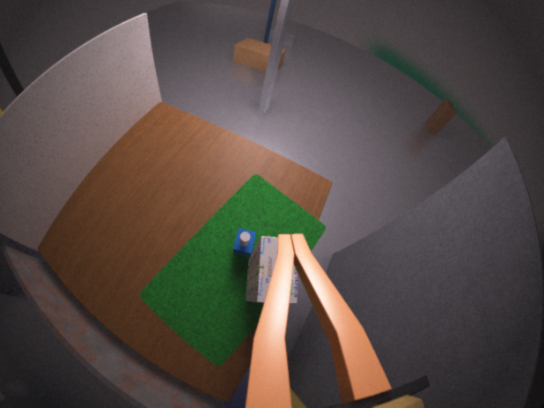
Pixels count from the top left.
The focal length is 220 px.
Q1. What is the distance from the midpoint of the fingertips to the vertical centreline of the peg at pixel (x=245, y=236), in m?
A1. 0.116

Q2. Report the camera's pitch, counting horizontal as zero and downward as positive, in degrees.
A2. 63

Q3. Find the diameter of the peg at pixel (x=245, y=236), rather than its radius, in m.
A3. 0.025

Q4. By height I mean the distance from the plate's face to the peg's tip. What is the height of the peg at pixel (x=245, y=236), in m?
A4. 0.051

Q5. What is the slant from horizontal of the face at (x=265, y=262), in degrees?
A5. 0

